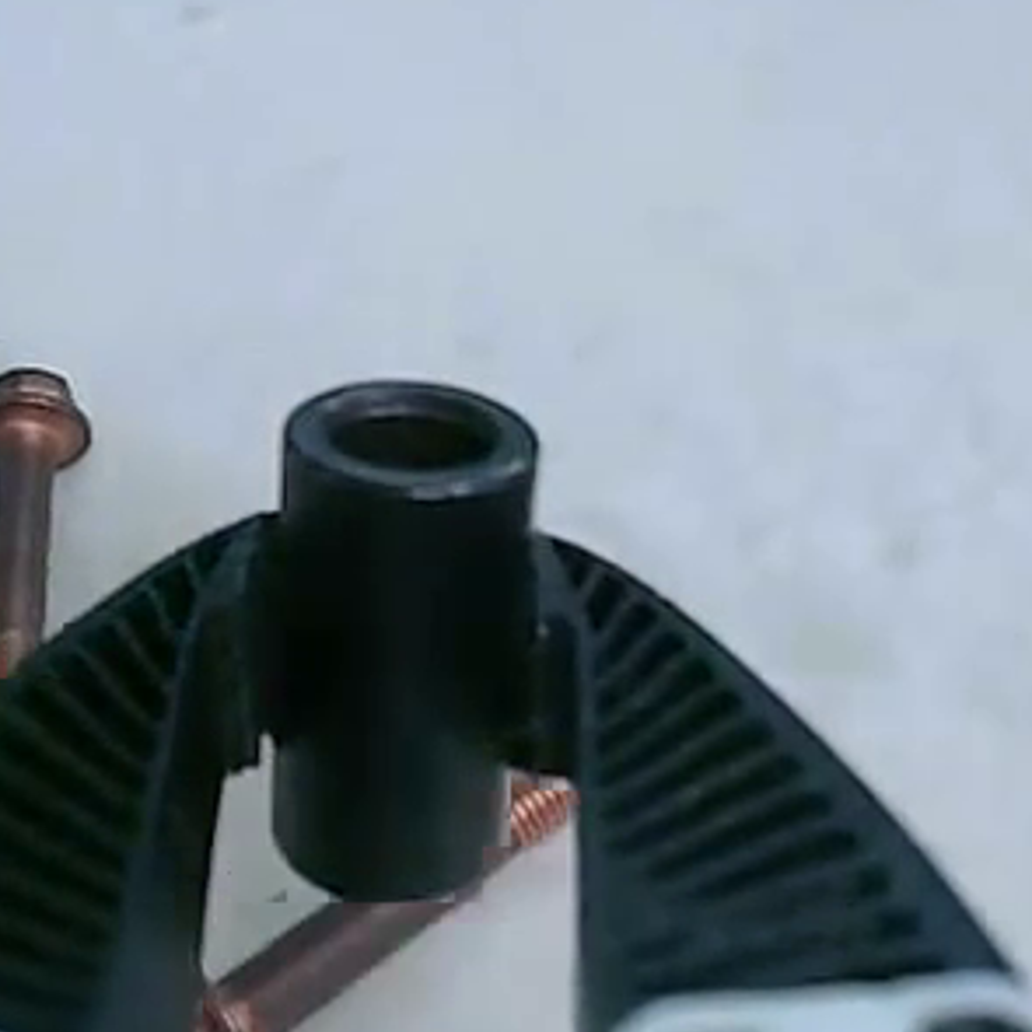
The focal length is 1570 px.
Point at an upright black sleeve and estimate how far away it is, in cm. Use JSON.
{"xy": [407, 498], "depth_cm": 11.5}
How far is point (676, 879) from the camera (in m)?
0.093
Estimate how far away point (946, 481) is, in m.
0.256
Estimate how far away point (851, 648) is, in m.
0.237
